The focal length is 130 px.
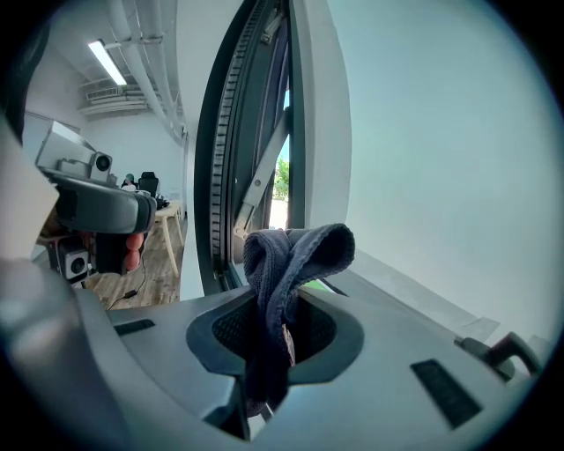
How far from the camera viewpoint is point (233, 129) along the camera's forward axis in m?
0.165

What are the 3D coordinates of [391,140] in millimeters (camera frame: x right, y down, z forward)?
(143, -106, 126)

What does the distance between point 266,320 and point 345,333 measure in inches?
1.97

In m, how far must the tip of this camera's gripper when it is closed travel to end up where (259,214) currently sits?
0.197

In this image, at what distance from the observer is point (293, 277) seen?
2.90 inches

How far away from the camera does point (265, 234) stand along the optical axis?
0.300ft

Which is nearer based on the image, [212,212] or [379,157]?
[379,157]

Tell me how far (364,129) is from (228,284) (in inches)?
12.60

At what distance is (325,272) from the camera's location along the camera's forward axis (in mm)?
83

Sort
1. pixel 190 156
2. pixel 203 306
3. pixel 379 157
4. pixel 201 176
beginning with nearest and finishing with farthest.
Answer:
pixel 203 306 < pixel 379 157 < pixel 201 176 < pixel 190 156

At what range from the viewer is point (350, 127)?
0.552ft

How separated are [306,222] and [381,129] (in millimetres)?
215

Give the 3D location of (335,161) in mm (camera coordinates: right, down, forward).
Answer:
(93, -105, 208)

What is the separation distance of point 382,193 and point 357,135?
0.095 m

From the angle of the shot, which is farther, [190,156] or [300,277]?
[190,156]

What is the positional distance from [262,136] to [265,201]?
0.132 metres

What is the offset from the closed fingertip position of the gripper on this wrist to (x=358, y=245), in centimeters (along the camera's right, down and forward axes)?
(13.4, -1.6, 9.4)

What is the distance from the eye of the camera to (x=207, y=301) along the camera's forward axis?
0.067 metres

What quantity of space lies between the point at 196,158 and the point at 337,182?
237 mm

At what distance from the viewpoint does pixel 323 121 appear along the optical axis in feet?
0.665

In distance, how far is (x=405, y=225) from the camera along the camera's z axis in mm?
135

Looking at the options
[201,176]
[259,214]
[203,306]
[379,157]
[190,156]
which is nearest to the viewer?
[203,306]

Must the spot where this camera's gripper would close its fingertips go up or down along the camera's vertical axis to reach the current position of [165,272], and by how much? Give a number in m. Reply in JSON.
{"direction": "down", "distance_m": 0.535}

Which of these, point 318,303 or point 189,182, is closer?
point 318,303

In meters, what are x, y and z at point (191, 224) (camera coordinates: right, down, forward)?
(-1.891, 0.032, 2.515)

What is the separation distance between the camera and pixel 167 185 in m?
2.619

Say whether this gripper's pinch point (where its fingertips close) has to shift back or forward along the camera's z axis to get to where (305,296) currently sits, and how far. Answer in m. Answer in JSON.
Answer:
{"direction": "back", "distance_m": 0.028}
